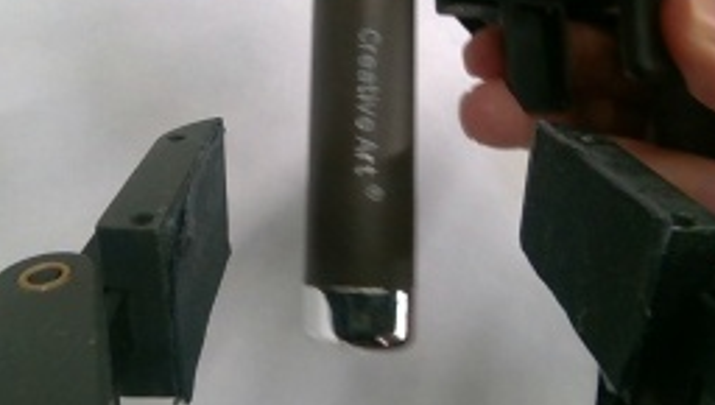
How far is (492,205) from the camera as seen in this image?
313mm

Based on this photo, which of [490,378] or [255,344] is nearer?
[255,344]

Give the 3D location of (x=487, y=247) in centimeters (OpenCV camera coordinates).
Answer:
(6.0, 2.0, 29.0)

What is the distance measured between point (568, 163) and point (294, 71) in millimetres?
180

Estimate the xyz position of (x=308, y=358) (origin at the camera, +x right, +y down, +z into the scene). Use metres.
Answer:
(-0.016, 0.048, 0.192)

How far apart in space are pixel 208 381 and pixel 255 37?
149 mm

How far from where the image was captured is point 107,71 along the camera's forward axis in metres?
0.19

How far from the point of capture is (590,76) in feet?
0.54

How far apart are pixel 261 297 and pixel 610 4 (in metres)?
0.13

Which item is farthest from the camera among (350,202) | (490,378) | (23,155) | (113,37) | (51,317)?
(490,378)

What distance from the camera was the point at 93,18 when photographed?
0.20 metres

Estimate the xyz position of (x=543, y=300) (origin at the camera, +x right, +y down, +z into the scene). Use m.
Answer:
(0.088, 0.046, 0.299)

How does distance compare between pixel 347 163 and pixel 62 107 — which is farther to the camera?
pixel 62 107

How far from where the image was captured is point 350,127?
0.10m

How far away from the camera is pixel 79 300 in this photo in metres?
0.06

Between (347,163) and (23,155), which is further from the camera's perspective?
(23,155)

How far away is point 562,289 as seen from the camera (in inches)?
3.97

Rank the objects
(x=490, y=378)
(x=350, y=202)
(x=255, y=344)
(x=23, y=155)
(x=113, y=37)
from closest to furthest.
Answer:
(x=350, y=202) < (x=23, y=155) < (x=255, y=344) < (x=113, y=37) < (x=490, y=378)

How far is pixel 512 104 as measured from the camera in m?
0.17

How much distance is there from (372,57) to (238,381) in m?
0.11

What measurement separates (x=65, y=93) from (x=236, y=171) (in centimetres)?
6.1

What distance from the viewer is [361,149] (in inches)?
4.11

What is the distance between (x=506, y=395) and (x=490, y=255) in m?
0.07
